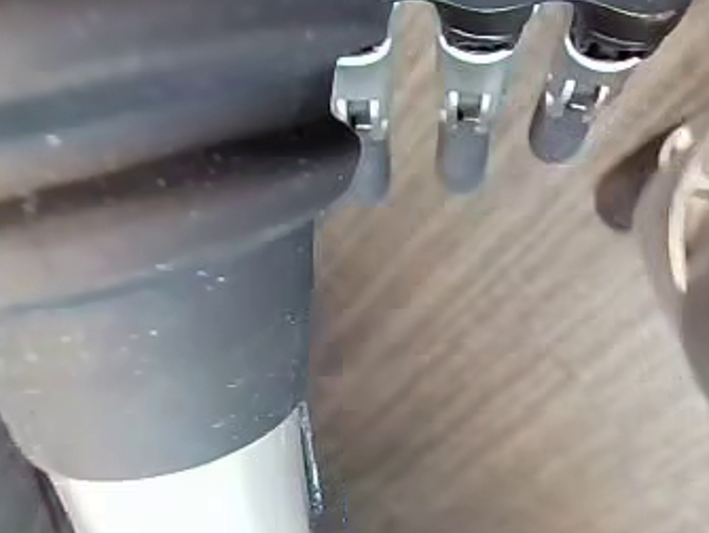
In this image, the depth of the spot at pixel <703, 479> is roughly 0.552 meters.
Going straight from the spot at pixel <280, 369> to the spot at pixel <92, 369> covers 0.023 meters.
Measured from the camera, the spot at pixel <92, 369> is 0.065 meters away.
